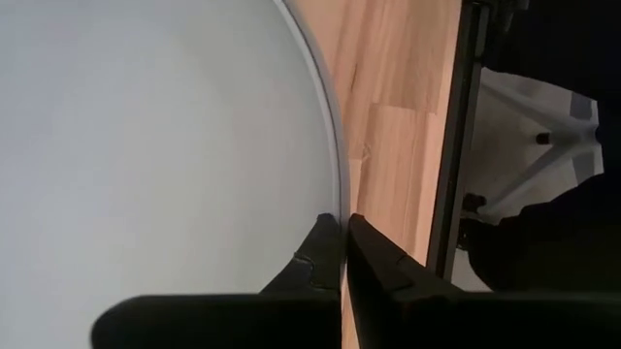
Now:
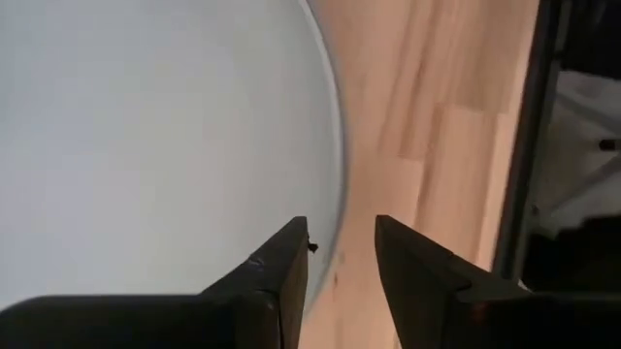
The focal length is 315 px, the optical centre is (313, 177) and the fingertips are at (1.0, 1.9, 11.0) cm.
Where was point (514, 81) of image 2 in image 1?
[441, 83]
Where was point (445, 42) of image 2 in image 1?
[378, 43]
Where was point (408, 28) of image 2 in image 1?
[343, 29]
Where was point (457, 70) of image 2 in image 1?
[389, 71]
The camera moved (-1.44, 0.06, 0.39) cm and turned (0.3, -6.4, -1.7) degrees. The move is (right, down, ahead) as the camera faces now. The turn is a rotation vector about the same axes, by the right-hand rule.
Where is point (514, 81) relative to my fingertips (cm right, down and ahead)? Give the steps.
In image 1: (441, 83)
Lens distortion: small
Corrected for the turn = (441, 83) rotated by (-0.3, 6.4, 1.7) degrees = (487, 84)
Parallax in x = 487 - 514 = -27 px
Pixels from centre = 487 - 313 = 174 px
Depth = (focal length × move right - pixels from centre × move ahead) / parallax = (315 × (-1.44) - 174 × 0.39) / (-27) = (-453.6 - 67.86) / (-27) = -521.46 / (-27) = 19.3 cm
Right of the camera ≈ 12.5 cm
Down from the camera ≈ -5.9 cm
Offset = (right, down, depth) - fingertips = (12.5, -5.9, 19.3) - (1.0, 1.9, 11.0) = (11.5, -7.8, 8.3) cm
Between the fingers? no
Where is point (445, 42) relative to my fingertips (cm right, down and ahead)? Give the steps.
In image 1: (378, 43)
Lens distortion: small
Corrected for the turn = (378, 43) rotated by (-0.3, 6.4, 1.7) degrees = (420, 43)
Parallax in x = 420 - 445 = -25 px
Pixels from centre = 420 - 313 = 107 px
Depth = (focal length × move right - pixels from centre × move ahead) / parallax = (315 × (-1.44) - 107 × 0.39) / (-25) = (-453.6 - 41.73) / (-25) = -495.33 / (-25) = 19.8 cm
Right of the camera ≈ 8.4 cm
Down from the camera ≈ -8.6 cm
Offset = (right, down, depth) - fingertips = (8.4, -8.6, 19.8) - (1.0, 1.9, 11.0) = (7.4, -10.5, 8.8) cm
Between the fingers? no
